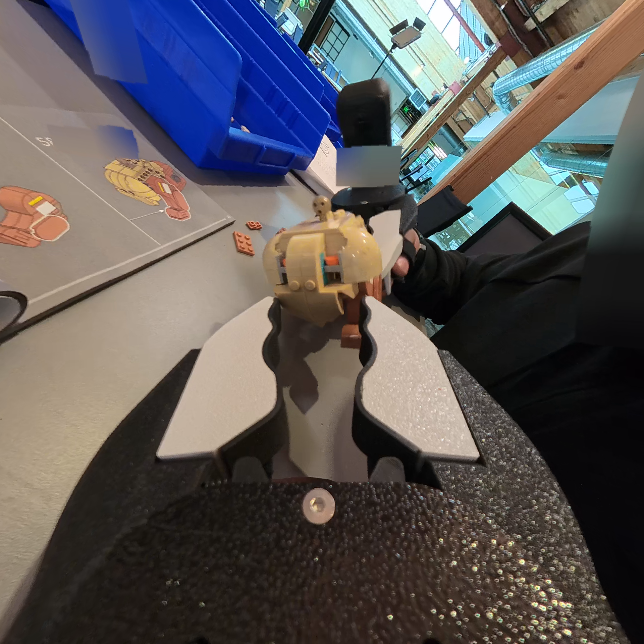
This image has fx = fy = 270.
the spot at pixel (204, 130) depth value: 25.0 cm
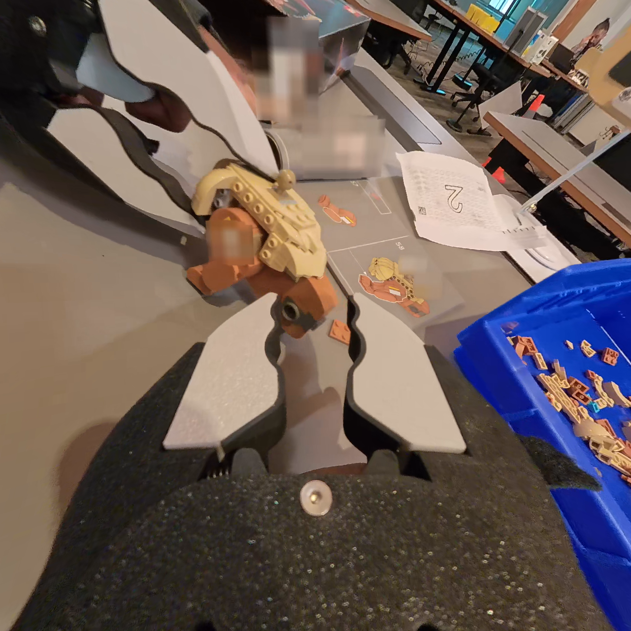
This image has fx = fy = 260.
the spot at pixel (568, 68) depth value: 374.6 cm
